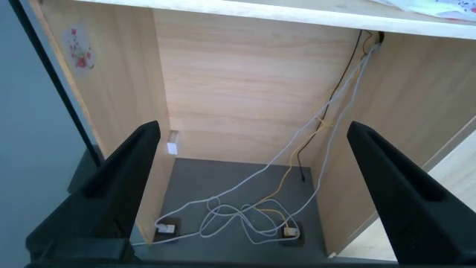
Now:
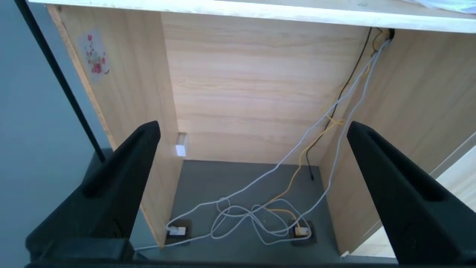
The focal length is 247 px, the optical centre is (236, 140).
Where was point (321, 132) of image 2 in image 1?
[312, 133]
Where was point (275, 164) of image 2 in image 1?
[265, 165]
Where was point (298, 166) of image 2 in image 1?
[289, 167]
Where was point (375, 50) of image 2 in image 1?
[365, 53]
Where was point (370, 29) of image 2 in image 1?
[360, 32]
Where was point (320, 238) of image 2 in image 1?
[308, 239]
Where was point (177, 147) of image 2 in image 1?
[168, 144]
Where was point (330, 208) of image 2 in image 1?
[319, 209]
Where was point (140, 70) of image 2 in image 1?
[129, 66]
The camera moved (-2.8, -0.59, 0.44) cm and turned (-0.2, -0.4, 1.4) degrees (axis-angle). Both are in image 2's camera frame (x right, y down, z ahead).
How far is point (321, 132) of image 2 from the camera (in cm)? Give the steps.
In image 1: (312, 133)
Lens distortion: small
Without the rotation = (312, 133) rotated by (0.2, 0.4, -1.4) degrees = (314, 130)
Disparity in x = 314 − 321 = -7 px, too small to triangulate
Depth ≈ 103.9 cm
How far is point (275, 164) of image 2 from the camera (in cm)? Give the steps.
In image 1: (265, 165)
Lens distortion: small
Without the rotation = (265, 165) rotated by (0.2, 0.4, -1.4) degrees = (267, 163)
Disparity in x = 267 − 275 = -8 px, too small to triangulate
Depth ≈ 118.6 cm
